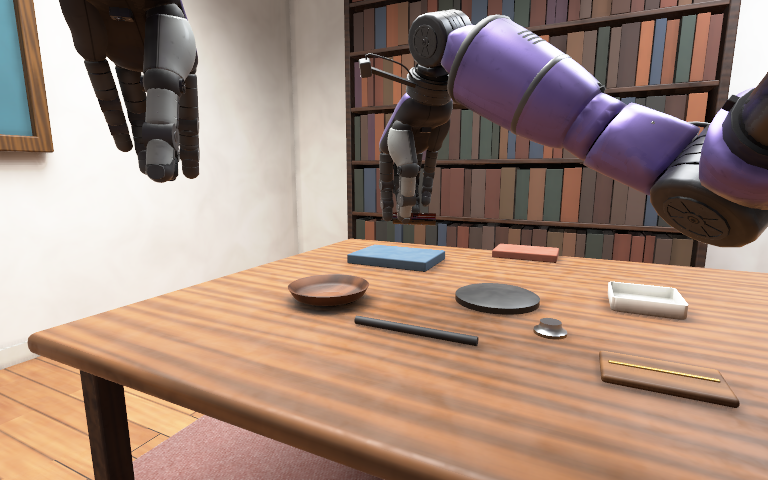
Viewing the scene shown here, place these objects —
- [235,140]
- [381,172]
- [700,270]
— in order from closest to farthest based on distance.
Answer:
[381,172]
[700,270]
[235,140]

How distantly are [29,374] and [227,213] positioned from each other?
1.681 meters

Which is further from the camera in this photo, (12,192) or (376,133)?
(376,133)

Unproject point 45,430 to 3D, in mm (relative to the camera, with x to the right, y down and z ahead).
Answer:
(-1330, 749, 1595)

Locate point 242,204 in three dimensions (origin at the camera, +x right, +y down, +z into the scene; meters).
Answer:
(-1.227, -0.308, 3.517)

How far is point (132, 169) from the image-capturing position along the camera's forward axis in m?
2.634

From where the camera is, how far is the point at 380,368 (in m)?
0.598

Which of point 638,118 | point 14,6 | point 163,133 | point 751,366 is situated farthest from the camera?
point 14,6

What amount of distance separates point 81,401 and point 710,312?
7.534 feet

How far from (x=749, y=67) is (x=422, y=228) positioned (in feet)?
7.485

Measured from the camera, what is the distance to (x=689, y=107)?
2.282 metres

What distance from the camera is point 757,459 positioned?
1.344 feet

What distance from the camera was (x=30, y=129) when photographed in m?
2.106

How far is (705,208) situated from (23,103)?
9.221 ft

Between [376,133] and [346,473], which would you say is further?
[376,133]

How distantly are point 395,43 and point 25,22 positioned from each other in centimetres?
212.8

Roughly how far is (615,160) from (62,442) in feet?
6.576

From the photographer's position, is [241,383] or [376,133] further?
[376,133]

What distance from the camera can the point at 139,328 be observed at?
0.750 metres

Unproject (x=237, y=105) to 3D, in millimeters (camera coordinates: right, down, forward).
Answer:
(-1223, -1123, 3386)

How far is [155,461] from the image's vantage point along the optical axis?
1.403 metres

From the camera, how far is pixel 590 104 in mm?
543

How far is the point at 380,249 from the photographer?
1.336 meters
